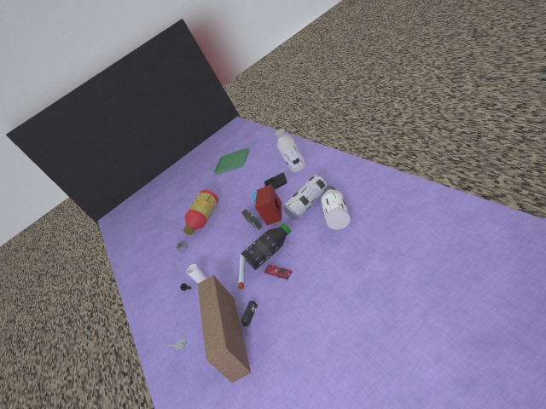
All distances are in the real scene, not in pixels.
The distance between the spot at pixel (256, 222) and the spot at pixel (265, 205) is 6.4 centimetres.
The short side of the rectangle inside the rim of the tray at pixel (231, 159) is 10.6 centimetres.
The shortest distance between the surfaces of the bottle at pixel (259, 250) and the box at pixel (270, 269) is 1.4 centimetres.
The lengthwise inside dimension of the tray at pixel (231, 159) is 12.6 centimetres.
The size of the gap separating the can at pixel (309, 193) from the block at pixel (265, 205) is 2.0 centimetres.
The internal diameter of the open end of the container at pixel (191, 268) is 2.8 centimetres.
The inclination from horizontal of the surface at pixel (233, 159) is 1°.
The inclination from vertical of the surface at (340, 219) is 0°.
